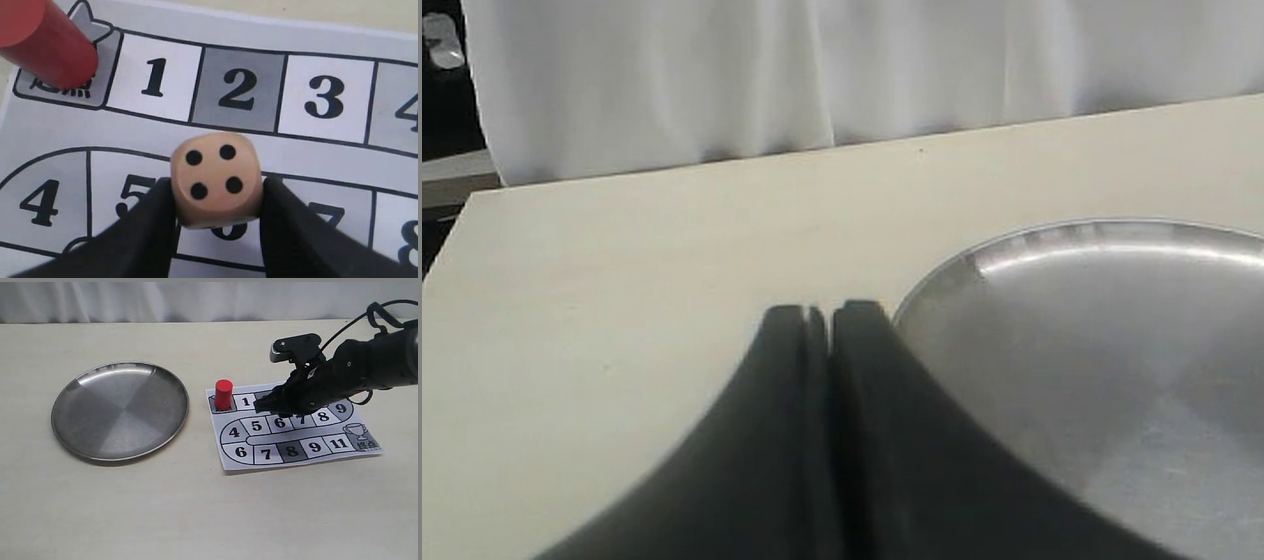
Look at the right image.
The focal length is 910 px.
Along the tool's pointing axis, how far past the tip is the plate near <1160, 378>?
26.2 cm
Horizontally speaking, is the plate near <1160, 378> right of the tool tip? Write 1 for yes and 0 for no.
1
